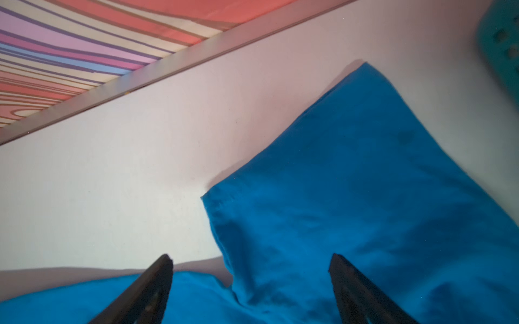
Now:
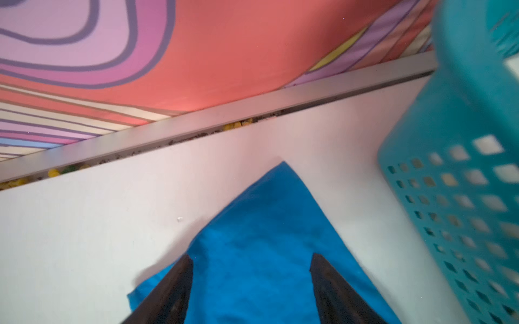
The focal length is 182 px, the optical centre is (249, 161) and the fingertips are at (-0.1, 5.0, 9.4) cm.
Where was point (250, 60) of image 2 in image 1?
out of view
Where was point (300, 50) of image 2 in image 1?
out of view
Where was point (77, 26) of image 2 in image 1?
out of view
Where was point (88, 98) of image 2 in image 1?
[151, 8]
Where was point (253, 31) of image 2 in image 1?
out of view
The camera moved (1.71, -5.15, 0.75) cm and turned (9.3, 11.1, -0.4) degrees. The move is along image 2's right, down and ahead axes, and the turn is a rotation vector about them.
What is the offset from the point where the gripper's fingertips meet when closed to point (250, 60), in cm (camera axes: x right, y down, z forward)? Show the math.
Same point in image 1: out of view, so can't triangulate
Estimated depth: about 15.3 cm
Right of the camera: about 0.1 cm
Down from the camera: about -8.0 cm
From the fingertips = (right, down, depth) - fingertips = (0.1, -8.0, 15.3) - (-0.1, 5.0, 9.4) = (0.2, -13.0, 5.9) cm
Between the fingers? no
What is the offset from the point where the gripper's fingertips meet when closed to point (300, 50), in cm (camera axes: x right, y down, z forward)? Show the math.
Same point in image 1: out of view, so can't triangulate
Estimated depth: about 15.6 cm
Right of the camera: about 4.5 cm
Down from the camera: about -8.9 cm
From the fingertips = (right, down, depth) - fingertips = (4.5, -8.9, 15.6) - (-0.1, 5.0, 9.4) = (4.6, -13.9, 6.2) cm
Between the fingers? no
